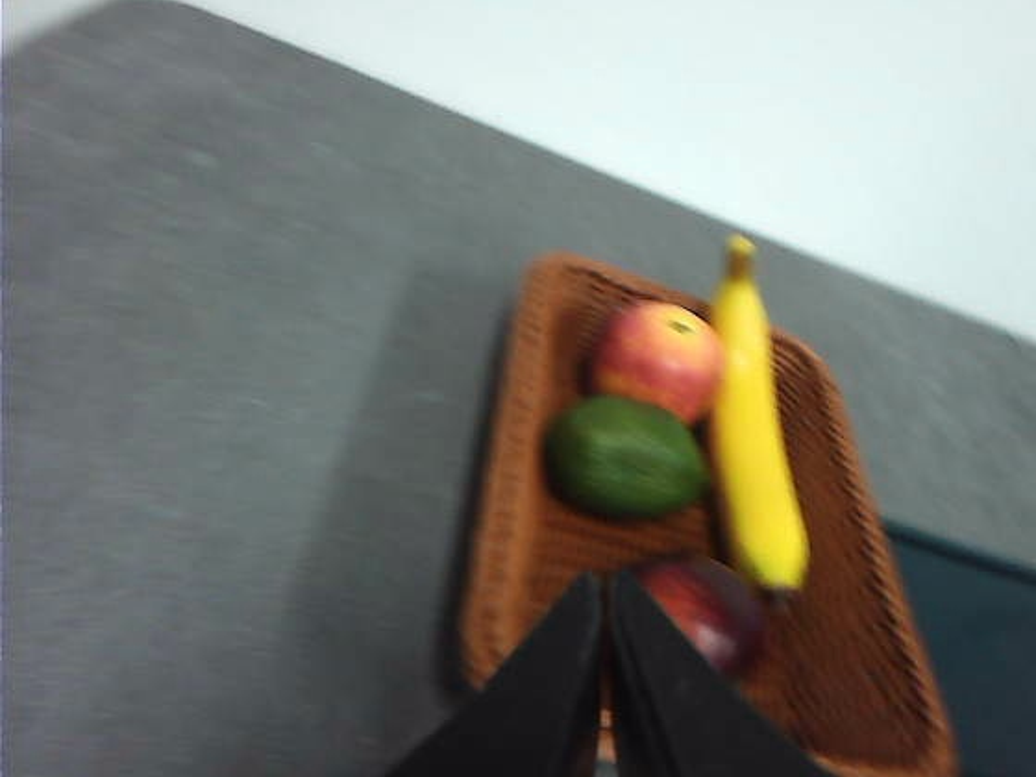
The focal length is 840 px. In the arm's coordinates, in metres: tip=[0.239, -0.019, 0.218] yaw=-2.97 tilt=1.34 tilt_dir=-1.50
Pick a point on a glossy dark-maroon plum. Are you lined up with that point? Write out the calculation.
Glossy dark-maroon plum: pixel (703, 609)
Going straight down, the gripper lands: below the picture
Gap right in the picture ≈ 0.092 m
Gap up in the picture ≈ 0.131 m
Picture right, in the arm's axes = (cos(yaw), sin(yaw)) = (cos(-2.97), sin(-2.97)) = (-0.985, -0.171)
Picture up, in the arm's axes = (-sin(yaw), cos(yaw)) = (0.171, -0.985)
Move = gap right * picture right + gap up * picture up = 0.092 * (-0.985, -0.171) + 0.131 * (0.171, -0.985) = (-0.068, -0.145) m
Goal = tip + move = (0.239, -0.019) + (-0.068, -0.145) = (0.171, -0.164) m
Distance to move = sqrt((-0.068)^2 + (-0.145)^2) = 0.160 m
Lined up (within 0.02 m)? 0.160 >= 0.02, so no
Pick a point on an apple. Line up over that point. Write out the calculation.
Apple: pixel (657, 359)
Going straight down, the gripper lands: below the picture
Gap right in the picture ≈ 0.072 m
Gap up in the picture ≈ 0.272 m
Picture right, in the arm's axes = (cos(yaw), sin(yaw)) = (cos(-2.97), sin(-2.97)) = (-0.985, -0.171)
Picture up, in the arm's axes = (-sin(yaw), cos(yaw)) = (0.171, -0.985)
Move = gap right * picture right + gap up * picture up = 0.072 * (-0.985, -0.171) + 0.272 * (0.171, -0.985) = (-0.024, -0.280) m
Goal = tip + move = (0.239, -0.019) + (-0.024, -0.280) = (0.215, -0.299) m
Distance to move = sqrt((-0.024)^2 + (-0.280)^2) = 0.281 m
Lined up before moving (within 0.02 m)? 0.281 >= 0.02, so no
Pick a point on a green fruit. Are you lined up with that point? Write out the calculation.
Green fruit: pixel (628, 459)
Going straight down, the gripper lands: below the picture
Gap right in the picture ≈ 0.064 m
Gap up in the picture ≈ 0.211 m
Picture right, in the arm's axes = (cos(yaw), sin(yaw)) = (cos(-2.97), sin(-2.97)) = (-0.985, -0.171)
Picture up, in the arm's axes = (-sin(yaw), cos(yaw)) = (0.171, -0.985)
Move = gap right * picture right + gap up * picture up = 0.064 * (-0.985, -0.171) + 0.211 * (0.171, -0.985) = (-0.027, -0.219) m
Goal = tip + move = (0.239, -0.019) + (-0.027, -0.219) = (0.212, -0.238) m
Distance to move = sqrt((-0.027)^2 + (-0.219)^2) = 0.221 m
Lined up (within 0.02 m)? 0.221 >= 0.02, so no
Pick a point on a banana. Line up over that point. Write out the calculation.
Banana: pixel (757, 435)
Going straight down, the gripper lands: below the picture
Gap right in the picture ≈ 0.136 m
Gap up in the picture ≈ 0.261 m
Picture right, in the arm's axes = (cos(yaw), sin(yaw)) = (cos(-2.97), sin(-2.97)) = (-0.985, -0.171)
Picture up, in the arm's axes = (-sin(yaw), cos(yaw)) = (0.171, -0.985)
Move = gap right * picture right + gap up * picture up = 0.136 * (-0.985, -0.171) + 0.261 * (0.171, -0.985) = (-0.089, -0.280) m
Goal = tip + move = (0.239, -0.019) + (-0.089, -0.280) = (0.150, -0.299) m
Distance to move = sqrt((-0.089)^2 + (-0.280)^2) = 0.294 m
Lined up before moving (within 0.02 m)? 0.294 >= 0.02, so no
